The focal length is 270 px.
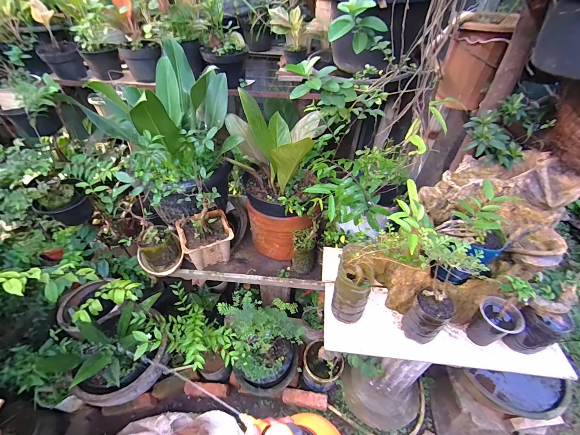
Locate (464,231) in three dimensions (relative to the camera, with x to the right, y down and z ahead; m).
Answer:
(0.361, 0.029, 0.560)

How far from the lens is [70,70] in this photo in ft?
4.340

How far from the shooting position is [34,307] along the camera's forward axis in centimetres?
118.6

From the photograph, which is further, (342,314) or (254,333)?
(254,333)

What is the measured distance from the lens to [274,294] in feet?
4.508

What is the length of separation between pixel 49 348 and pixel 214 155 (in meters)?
0.987

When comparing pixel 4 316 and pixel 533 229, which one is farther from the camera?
pixel 4 316

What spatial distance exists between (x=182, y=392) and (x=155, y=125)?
3.896ft

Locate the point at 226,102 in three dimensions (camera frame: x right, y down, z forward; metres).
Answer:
(-0.232, -0.419, 0.986)

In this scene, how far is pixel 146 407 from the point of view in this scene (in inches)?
46.75

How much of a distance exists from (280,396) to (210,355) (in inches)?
14.73

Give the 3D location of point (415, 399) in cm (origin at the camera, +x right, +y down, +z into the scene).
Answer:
(57.8, 83.7, 124.1)

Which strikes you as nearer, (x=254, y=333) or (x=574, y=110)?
(x=574, y=110)

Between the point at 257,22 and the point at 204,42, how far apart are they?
14.94 inches

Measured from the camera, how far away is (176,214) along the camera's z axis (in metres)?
1.034

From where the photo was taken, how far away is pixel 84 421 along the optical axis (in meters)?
1.166

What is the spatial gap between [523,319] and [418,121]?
0.511m

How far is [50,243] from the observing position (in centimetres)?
105.6

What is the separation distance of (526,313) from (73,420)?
171.2 centimetres

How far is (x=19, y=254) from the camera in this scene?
3.652ft

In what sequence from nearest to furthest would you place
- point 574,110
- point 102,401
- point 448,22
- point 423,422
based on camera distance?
point 574,110
point 448,22
point 102,401
point 423,422

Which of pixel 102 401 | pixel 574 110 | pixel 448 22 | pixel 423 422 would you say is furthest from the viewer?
pixel 423 422

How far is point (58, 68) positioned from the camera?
1.293 metres
